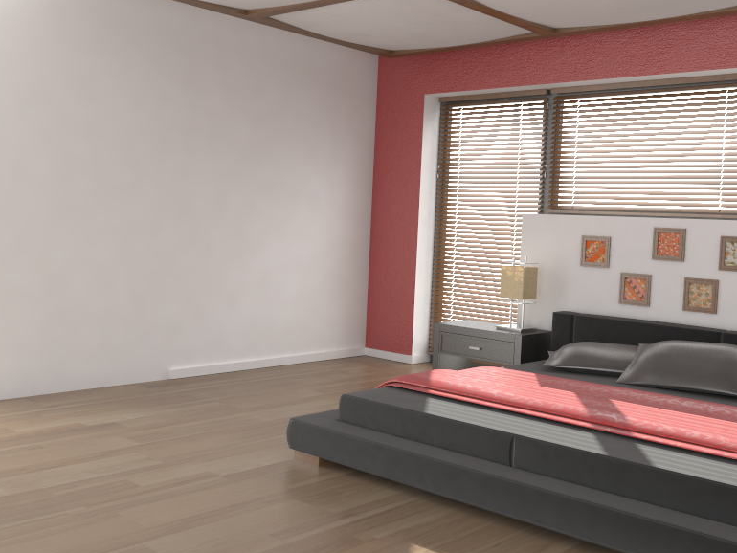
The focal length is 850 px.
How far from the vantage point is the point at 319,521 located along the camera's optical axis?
10.1ft

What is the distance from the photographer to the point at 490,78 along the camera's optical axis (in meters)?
6.13

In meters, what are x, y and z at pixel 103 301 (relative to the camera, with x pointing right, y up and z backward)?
(-1.62, -0.15, -5.21)

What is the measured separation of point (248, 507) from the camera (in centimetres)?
320

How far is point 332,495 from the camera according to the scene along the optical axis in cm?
339

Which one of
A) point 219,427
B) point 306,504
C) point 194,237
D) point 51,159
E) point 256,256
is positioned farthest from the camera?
point 256,256

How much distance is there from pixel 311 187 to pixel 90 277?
192 cm

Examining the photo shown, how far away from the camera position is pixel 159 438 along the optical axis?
412 centimetres

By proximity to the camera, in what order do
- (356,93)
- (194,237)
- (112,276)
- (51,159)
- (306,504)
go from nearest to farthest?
(306,504)
(51,159)
(112,276)
(194,237)
(356,93)

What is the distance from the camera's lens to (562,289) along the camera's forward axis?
5.66 metres

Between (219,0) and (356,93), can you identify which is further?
(356,93)

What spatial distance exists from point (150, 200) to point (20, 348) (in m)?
1.21

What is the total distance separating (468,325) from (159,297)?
2055mm

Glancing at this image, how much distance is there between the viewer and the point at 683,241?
509 centimetres

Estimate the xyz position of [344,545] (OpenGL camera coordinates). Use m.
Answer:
(-0.08, -0.90, -2.87)

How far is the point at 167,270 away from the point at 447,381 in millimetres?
2342

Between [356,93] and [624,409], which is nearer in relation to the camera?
[624,409]

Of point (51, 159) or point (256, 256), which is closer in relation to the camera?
point (51, 159)

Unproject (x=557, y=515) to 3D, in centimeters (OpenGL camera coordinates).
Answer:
(65, -82, -294)

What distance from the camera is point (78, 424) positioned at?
4321 millimetres

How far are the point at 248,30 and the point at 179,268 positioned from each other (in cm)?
173

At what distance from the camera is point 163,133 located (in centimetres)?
542

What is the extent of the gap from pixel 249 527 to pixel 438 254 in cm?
402
